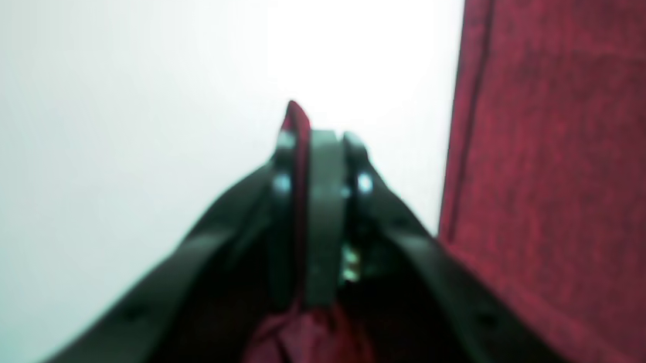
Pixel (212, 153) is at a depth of 12 centimeters.
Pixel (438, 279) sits 7 centimeters from the camera.
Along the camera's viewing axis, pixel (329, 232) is 10 centimeters out.
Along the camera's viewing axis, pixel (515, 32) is 13 centimeters out.
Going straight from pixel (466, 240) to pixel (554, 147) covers 4 centimeters.
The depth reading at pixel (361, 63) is 12 centimeters.
